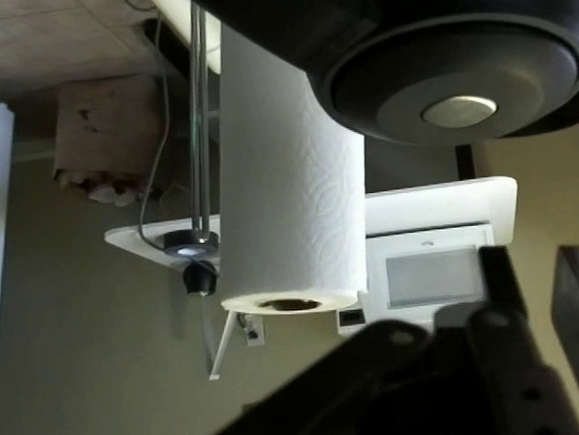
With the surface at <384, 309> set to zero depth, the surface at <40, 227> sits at sixty-four centimetres.
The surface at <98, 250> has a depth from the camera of two hundred seventy-three centimetres.
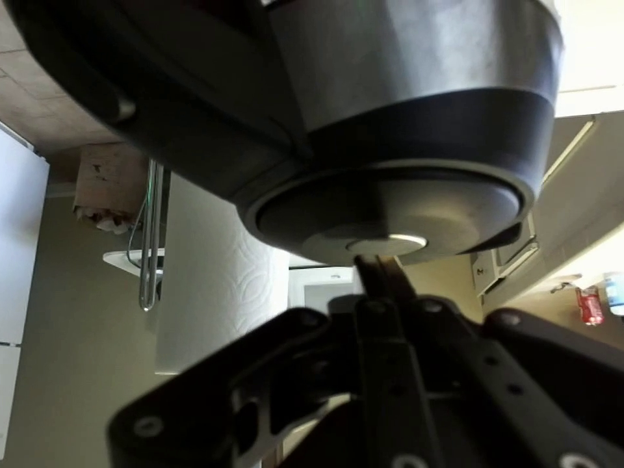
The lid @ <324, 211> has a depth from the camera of fifteen centimetres.
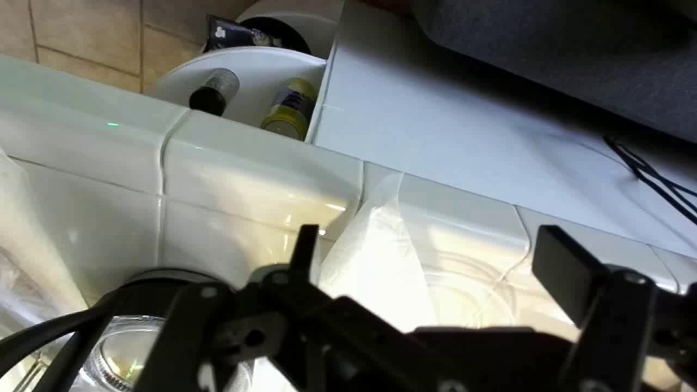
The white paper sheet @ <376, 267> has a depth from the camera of thirty-one centimetres.
